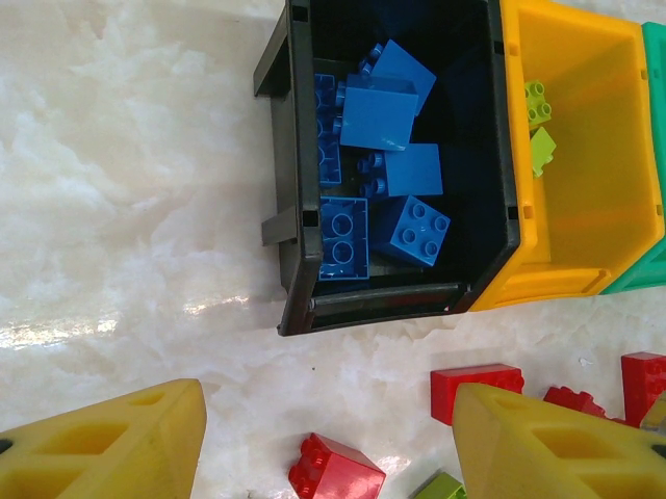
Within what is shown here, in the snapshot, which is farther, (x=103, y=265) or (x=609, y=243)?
(x=609, y=243)

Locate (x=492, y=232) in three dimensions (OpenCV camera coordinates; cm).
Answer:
(9.0, -1.1, 22.0)

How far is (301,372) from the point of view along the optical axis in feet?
0.816

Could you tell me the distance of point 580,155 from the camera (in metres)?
0.297

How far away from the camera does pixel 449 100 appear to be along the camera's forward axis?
0.814 ft

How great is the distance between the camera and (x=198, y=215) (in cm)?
23.2

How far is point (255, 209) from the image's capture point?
244 millimetres

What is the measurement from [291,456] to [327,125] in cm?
19.7

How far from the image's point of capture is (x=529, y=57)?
0.271 meters

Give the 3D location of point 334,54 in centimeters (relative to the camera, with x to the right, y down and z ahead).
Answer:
(0.5, -12.6, 25.9)

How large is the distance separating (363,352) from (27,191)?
0.208 metres

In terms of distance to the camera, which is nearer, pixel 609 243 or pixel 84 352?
pixel 84 352

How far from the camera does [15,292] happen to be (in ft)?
0.652

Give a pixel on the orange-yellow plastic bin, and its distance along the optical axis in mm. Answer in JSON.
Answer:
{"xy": [593, 156], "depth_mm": 288}

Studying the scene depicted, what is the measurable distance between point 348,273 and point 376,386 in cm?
8.2

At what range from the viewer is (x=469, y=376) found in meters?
0.272

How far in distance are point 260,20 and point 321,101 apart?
7.3cm

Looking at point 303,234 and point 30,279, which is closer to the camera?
point 303,234
